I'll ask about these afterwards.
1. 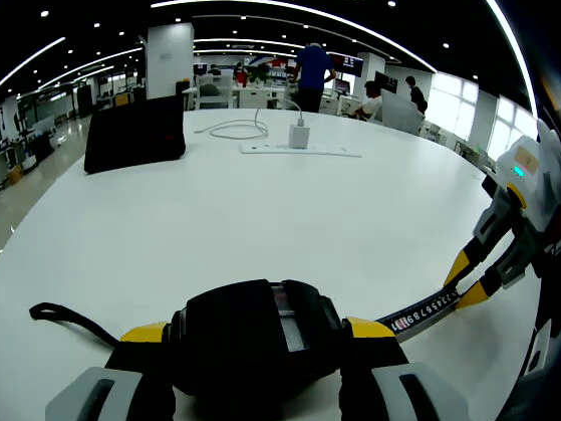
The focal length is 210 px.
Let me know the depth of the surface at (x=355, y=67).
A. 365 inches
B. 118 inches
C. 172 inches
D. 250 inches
B

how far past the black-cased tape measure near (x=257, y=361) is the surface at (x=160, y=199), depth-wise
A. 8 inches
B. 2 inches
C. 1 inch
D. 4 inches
A

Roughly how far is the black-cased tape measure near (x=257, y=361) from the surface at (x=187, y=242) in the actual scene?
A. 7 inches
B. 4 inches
A

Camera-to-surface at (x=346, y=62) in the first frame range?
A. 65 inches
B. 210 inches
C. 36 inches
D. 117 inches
D

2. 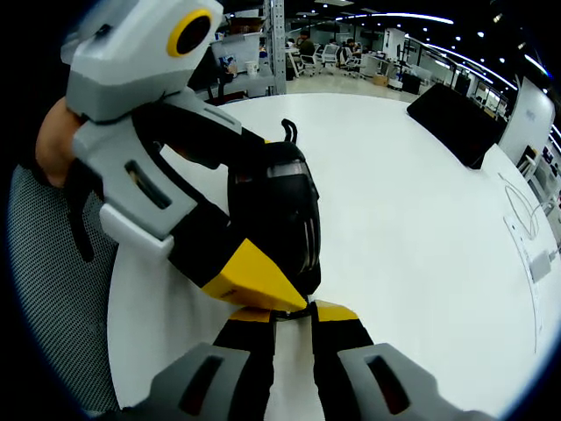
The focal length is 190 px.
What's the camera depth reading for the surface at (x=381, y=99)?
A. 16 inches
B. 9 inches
A

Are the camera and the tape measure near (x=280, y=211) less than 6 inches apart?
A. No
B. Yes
B

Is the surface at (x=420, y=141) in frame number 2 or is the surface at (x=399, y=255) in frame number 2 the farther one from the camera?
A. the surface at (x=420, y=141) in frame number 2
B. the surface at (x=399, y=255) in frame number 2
A

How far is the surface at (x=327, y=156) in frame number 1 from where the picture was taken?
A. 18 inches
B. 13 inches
A

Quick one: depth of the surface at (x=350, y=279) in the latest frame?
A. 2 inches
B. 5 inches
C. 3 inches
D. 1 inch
B

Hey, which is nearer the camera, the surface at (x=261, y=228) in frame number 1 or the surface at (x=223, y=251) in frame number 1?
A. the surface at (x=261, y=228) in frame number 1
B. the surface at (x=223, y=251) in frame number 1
B

